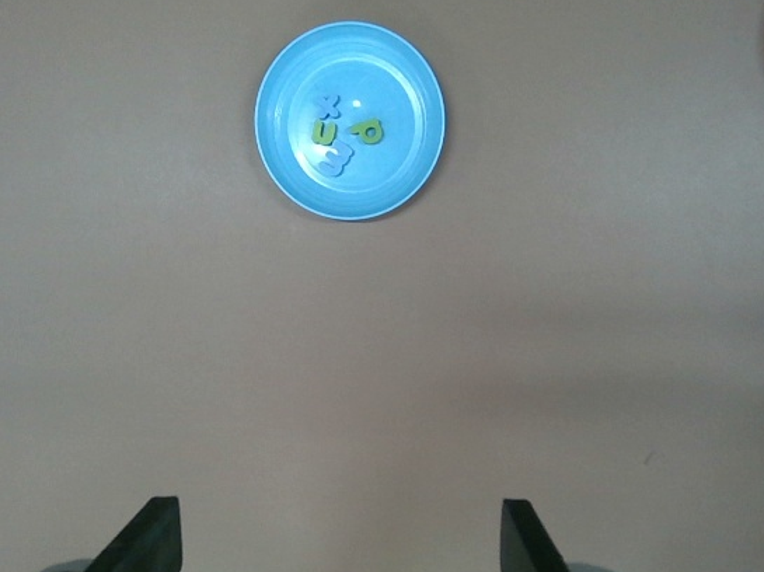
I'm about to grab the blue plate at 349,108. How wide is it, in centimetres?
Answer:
Approximately 19.9 centimetres
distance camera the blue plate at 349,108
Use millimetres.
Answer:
Approximately 581 millimetres
